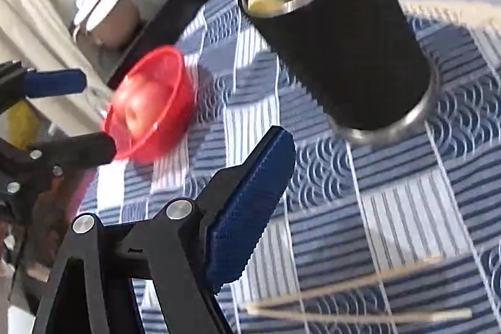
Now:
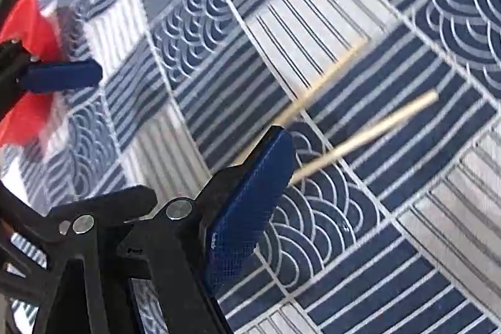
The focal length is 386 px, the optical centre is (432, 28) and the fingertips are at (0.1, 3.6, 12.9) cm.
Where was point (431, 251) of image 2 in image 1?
out of view
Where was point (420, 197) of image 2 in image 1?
out of view
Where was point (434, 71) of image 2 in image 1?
[476, 297]
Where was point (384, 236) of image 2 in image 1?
out of view
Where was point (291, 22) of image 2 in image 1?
[394, 213]
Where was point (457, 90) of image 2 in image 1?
[484, 315]
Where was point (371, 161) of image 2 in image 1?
[411, 332]
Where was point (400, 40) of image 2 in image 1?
[464, 265]
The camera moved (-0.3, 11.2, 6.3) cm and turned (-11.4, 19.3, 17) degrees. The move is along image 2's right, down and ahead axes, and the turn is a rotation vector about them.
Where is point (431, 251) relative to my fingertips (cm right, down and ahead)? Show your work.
Match in image 1: out of view, so can't triangulate
Depth by eye ≈ 15.3 cm
Right of the camera ≈ 0.0 cm
Down from the camera ≈ 10.0 cm
Offset = (right, down, depth) − fingertips = (0.0, 10.0, 15.3) − (0.1, 3.6, 12.9) = (-0.1, 6.4, 2.4) cm
Between the fingers? no
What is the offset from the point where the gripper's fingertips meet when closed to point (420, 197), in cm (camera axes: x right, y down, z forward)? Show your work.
Match in image 1: out of view, so can't triangulate
Depth by eye ≈ 16.5 cm
Right of the camera ≈ -0.5 cm
Down from the camera ≈ 7.8 cm
Offset = (right, down, depth) − fingertips = (-0.5, 7.8, 16.5) − (0.1, 3.6, 12.9) = (-0.6, 4.2, 3.6) cm
Between the fingers? no
